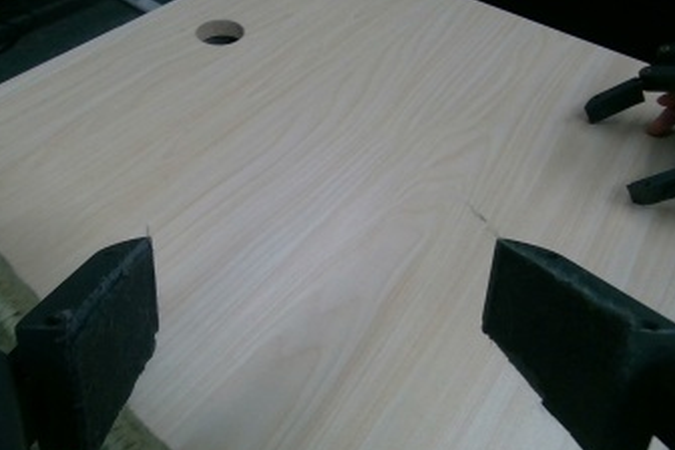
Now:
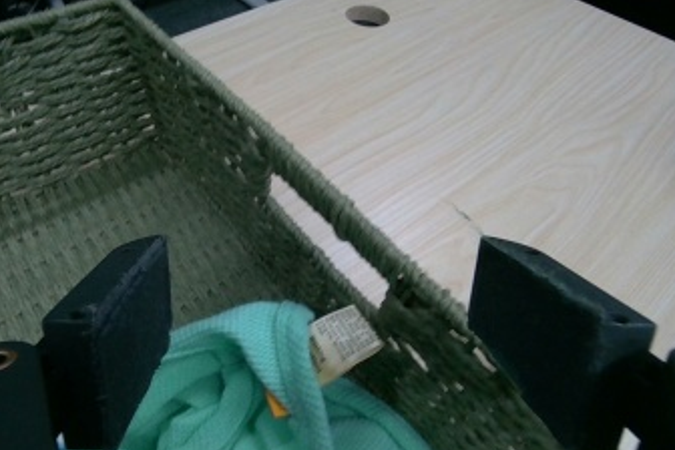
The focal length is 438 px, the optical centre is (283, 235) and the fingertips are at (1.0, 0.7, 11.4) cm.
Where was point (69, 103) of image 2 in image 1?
out of view
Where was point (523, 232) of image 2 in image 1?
[387, 269]
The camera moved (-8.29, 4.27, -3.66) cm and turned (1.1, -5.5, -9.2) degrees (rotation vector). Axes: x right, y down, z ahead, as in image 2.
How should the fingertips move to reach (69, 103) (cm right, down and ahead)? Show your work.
In image 1: out of view, so can't triangulate
Estimated depth ~ 28.3 cm
Right of the camera ~ -14.0 cm
Down from the camera ~ -8.6 cm
From the fingertips = (right, down, depth) - fingertips = (-14.0, -8.6, 28.3) - (1.0, 0.7, 11.4) = (-15.0, -9.3, 16.9) cm
Between the fingers? no
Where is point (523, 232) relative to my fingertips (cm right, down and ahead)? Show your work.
In image 1: (387, 269)
Lens distortion: small
With the camera's turn undone = (387, 269) rotated by (-1.1, 5.5, 9.2) degrees = (425, 299)
Disparity in x = 425 - 523 = -98 px
Pixels from centre = 425 - 283 = 142 px
Depth = (focal length * move right - pixels from centre * move ahead) / disparity = (438 * (-8.29) - 142 * (-3.66)) / (-98) = (-3631.02 - (-519.72)) / (-98) = -3111.3 / (-98) = 31.7 cm
Right of the camera ~ 17.5 cm
Down from the camera ~ -0.3 cm
From the fingertips = (right, down, depth) - fingertips = (17.5, -0.3, 31.7) - (1.0, 0.7, 11.4) = (16.5, -1.0, 20.3) cm
Between the fingers? no
